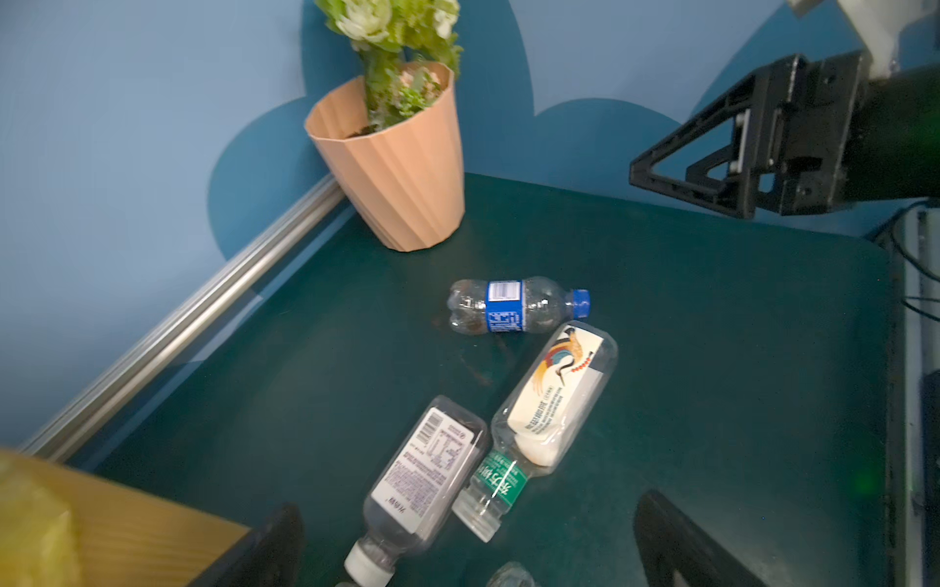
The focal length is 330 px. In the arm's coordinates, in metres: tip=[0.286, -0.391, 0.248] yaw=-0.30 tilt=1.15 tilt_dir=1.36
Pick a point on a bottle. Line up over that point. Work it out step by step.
Bottle: at (530, 304)
Going straight down, the gripper lands at: (512, 571)
Error right in the image ≈ 0.046 m
Error up in the image ≈ 0.211 m
Image right, in the arm's axes = (cos(yaw), sin(yaw)) = (cos(-0.30), sin(-0.30)) = (0.955, -0.296)
Image up, in the arm's axes = (-sin(yaw), cos(yaw)) = (0.296, 0.955)
Move = error right · image right + error up · image up = 0.046 · (0.955, -0.296) + 0.211 · (0.296, 0.955) = (0.106, 0.188) m
Target = tip + move = (0.286, -0.391) + (0.106, 0.188) = (0.392, -0.203) m
Length of the move = √(0.106² + 0.188²) = 0.216 m
Lined up before moving (within 0.02 m)? 0.216 ≥ 0.02, so no
